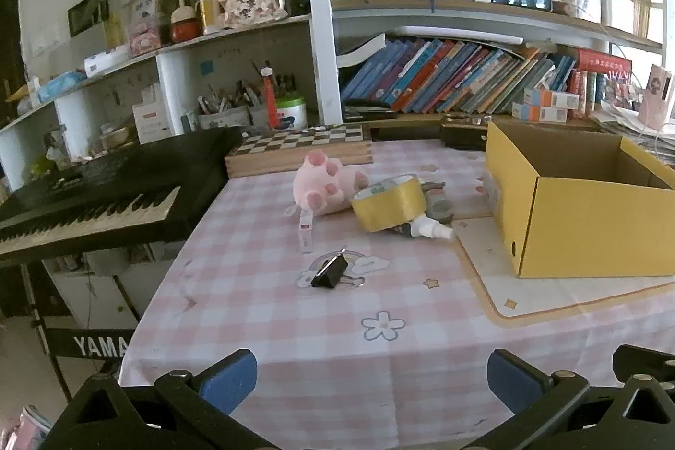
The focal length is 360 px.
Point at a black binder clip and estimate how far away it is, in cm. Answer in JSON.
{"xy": [331, 272], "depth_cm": 36.8}
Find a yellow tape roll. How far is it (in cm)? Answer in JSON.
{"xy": [388, 209], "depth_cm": 40.9}
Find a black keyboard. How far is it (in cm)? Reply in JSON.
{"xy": [96, 198], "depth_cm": 60.3}
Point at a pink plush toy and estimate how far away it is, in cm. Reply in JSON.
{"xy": [326, 183], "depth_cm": 45.7}
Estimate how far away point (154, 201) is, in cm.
56.9
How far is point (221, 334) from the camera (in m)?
0.32
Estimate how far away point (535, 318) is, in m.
0.32
